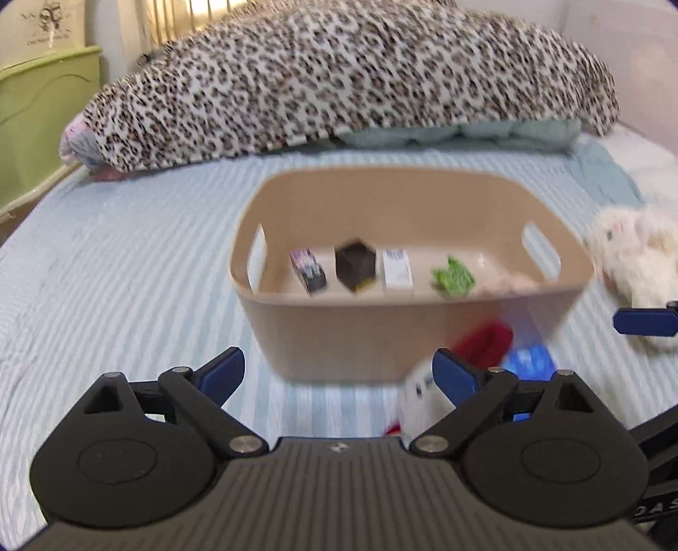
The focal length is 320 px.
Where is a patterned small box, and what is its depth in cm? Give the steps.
Location: (308, 269)
Endpoints: (298, 276), (320, 263)
Size in pixels = √((320 - 298)² + (276 - 263)²) = 26 px
Actual size ≈ 2.8 cm
Distance from the camera = focal length · actual size / size in pixels = 320 · 2.8 / 26 = 34.5 cm
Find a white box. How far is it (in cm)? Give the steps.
Location: (397, 268)
Endpoints: (383, 271), (410, 268)
Size in pixels = √((410 - 383)² + (271 - 268)²) = 27 px
Actual size ≈ 3.2 cm
Distance from the camera = focal length · actual size / size in pixels = 320 · 3.2 / 27 = 37.9 cm
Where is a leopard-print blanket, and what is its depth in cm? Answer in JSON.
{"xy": [339, 76], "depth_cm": 54.1}
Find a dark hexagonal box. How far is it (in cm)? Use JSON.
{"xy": [355, 264], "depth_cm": 32.9}
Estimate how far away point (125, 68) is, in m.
0.927
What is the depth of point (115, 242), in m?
0.437
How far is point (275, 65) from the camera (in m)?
0.534
